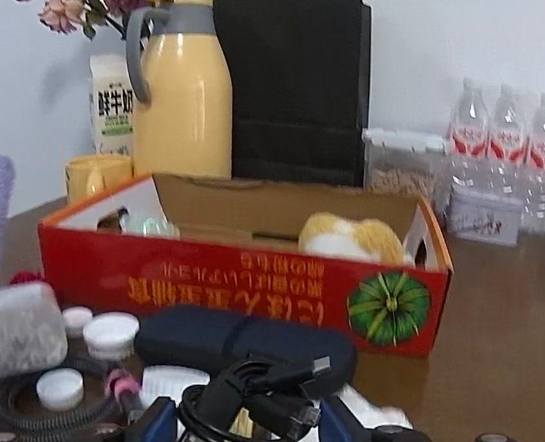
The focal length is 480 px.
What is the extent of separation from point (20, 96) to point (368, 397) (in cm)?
104.1

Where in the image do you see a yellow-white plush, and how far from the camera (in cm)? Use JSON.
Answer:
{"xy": [354, 233], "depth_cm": 43.6}

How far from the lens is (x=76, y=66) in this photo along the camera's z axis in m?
0.922

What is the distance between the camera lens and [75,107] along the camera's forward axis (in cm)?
94.9

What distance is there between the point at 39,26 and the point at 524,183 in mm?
1007

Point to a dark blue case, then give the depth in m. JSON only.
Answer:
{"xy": [241, 336], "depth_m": 0.290}

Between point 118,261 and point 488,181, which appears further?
point 488,181

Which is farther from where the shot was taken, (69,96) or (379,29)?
(69,96)

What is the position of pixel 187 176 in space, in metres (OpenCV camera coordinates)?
(-0.101, -0.055, 0.572)

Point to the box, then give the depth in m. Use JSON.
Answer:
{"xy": [241, 284], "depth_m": 0.342}

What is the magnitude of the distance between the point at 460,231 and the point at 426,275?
0.363m

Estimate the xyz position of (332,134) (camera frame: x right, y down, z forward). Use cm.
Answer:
(8.6, -12.6, 68.5)

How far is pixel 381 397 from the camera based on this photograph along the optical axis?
286mm

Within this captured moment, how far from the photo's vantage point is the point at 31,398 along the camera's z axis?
0.841 feet

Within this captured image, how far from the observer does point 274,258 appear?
0.330 m

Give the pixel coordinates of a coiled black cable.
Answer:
(254,403)

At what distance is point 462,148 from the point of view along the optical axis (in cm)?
68.5

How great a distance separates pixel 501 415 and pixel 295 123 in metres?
0.524

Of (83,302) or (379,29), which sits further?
(379,29)

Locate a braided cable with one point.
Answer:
(42, 410)

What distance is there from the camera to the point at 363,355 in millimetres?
333

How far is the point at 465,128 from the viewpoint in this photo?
2.245 feet
